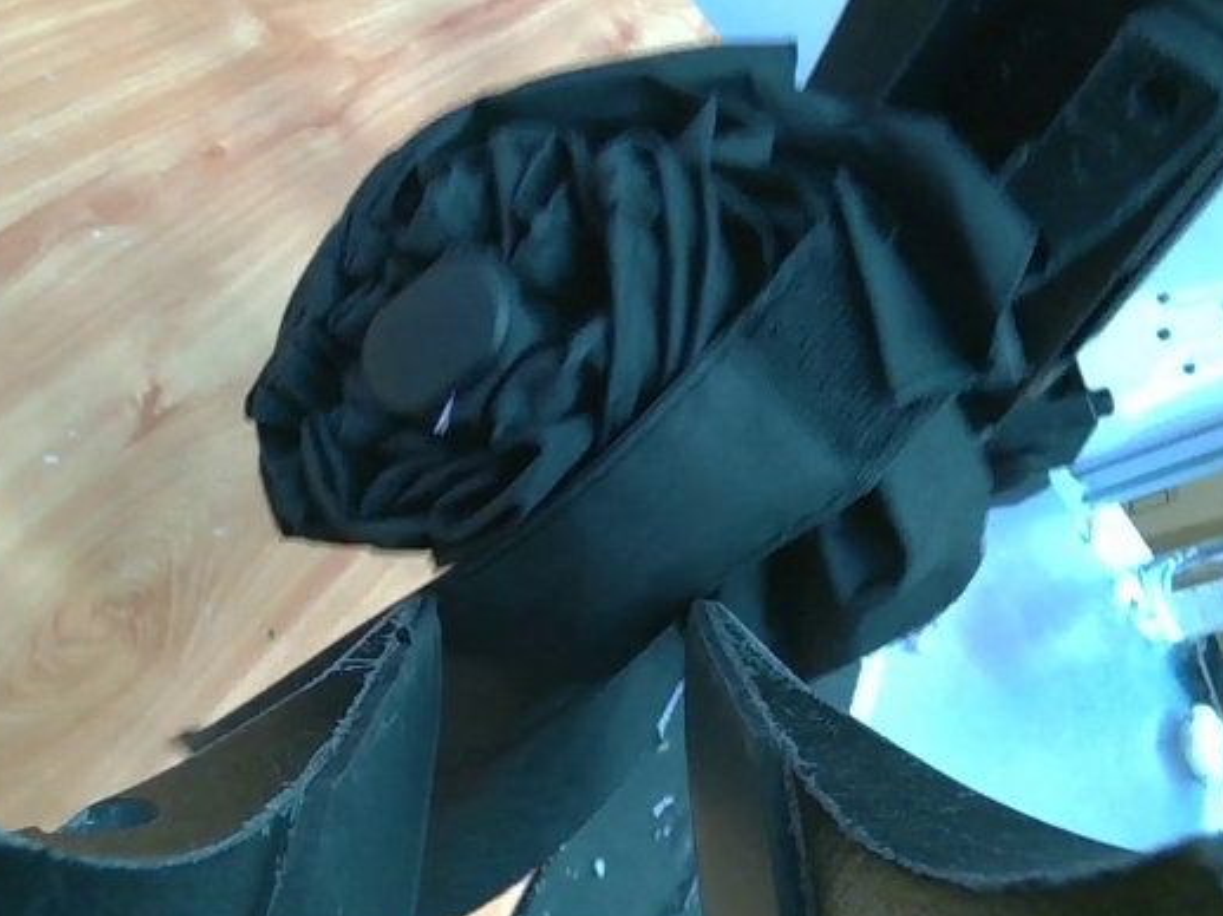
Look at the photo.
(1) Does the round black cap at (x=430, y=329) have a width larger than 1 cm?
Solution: Yes
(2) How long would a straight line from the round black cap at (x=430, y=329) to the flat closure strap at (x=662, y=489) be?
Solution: Around 3.6 cm
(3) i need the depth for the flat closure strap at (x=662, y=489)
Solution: Around 13.2 cm
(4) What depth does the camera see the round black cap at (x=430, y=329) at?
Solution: Around 13.0 cm
